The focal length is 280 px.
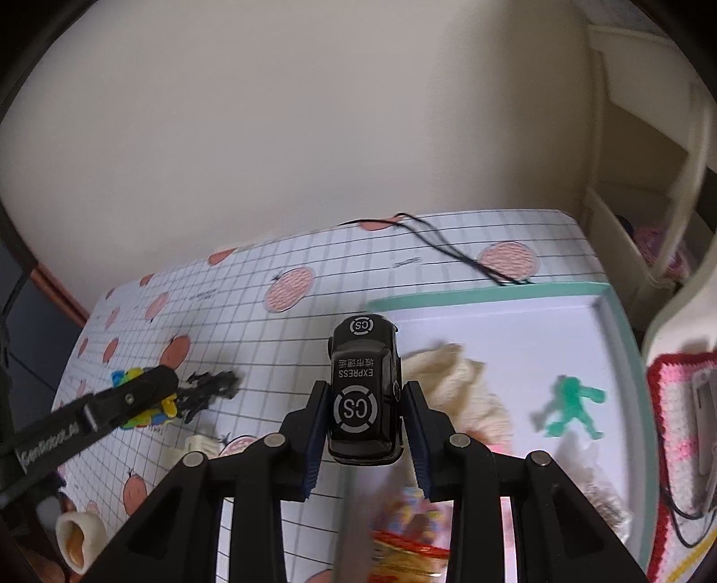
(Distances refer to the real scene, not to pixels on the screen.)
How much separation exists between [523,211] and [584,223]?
169mm

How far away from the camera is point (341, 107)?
0.970 ft

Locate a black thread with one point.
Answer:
[453, 249]

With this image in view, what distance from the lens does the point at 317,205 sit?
0.433 meters

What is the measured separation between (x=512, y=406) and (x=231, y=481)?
0.190 m

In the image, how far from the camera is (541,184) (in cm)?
33.2

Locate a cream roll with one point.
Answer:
(74, 538)

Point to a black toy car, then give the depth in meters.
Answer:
(364,395), 0.104 meters

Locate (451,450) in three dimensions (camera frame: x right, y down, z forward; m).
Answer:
(0.026, 0.040, 0.073)

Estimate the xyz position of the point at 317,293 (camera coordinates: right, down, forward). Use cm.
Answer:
(-5.3, -2.6, 31.0)

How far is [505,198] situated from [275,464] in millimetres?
455

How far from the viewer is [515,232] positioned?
287mm

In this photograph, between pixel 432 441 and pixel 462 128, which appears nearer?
pixel 432 441

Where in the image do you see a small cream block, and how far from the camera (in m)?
(200, 444), 0.196 m

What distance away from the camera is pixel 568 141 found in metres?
0.259

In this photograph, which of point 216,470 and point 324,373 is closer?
point 216,470

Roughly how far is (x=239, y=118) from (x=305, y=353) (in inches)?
14.27

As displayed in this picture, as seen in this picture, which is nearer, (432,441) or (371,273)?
(432,441)

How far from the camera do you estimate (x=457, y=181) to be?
366 millimetres

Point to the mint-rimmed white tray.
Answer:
[627,341]

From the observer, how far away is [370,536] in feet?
0.492

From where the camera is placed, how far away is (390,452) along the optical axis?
0.100 meters
